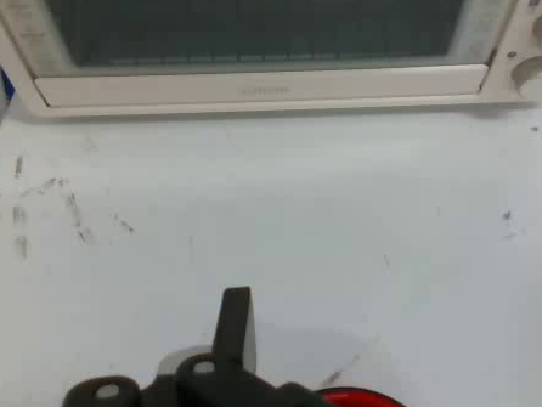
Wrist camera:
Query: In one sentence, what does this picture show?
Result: A white, scuffed surface with a pale toaster oven along the top edge, and a black gripper and part of a red object at the bottom.
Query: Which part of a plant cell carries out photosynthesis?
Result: The chloroplast
Query: Less than 55 inches from the camera: is that where the toaster oven at (259,23) is?
Result: Yes.
Query: Is the separation between pixel (473,113) and the camera under 20 inches?
Result: No.
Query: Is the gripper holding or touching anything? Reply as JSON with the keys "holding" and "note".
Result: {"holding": null, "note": "Nothing is clearly held; a red object is partly visible beside the gripper, but whether they touch can't be told."}
Query: For the log: distance between the toaster oven at (259,23) and pixel (305,222)? Give it in inches.
Result: About 7.4 inches.
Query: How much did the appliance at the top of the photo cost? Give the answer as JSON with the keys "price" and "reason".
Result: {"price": null, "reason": "The photo can't show what it cost."}
